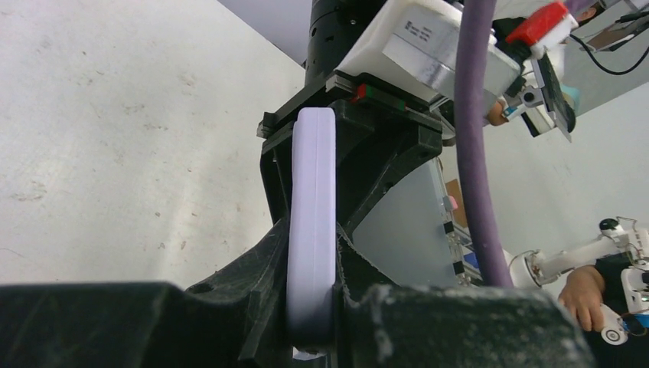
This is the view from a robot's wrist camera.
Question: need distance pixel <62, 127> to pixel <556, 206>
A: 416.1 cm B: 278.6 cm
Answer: B

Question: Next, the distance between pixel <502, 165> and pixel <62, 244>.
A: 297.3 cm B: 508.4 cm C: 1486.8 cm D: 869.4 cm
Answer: A

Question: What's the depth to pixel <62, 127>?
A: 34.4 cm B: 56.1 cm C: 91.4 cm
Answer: A

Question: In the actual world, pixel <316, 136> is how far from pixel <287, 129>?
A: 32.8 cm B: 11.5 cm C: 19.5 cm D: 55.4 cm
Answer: B

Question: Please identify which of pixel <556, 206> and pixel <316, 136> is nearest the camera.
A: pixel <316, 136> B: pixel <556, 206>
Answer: A

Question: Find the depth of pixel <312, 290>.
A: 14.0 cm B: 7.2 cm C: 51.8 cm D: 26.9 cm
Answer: B

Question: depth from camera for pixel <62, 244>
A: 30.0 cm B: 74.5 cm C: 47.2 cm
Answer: A

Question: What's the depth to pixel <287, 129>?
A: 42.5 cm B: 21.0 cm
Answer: B

